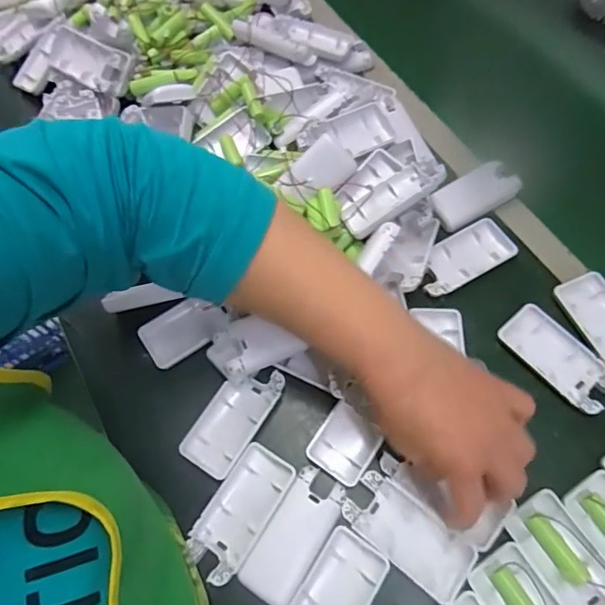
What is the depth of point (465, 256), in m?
0.442
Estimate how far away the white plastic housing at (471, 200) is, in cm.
46.2
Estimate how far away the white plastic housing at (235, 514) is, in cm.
36.3
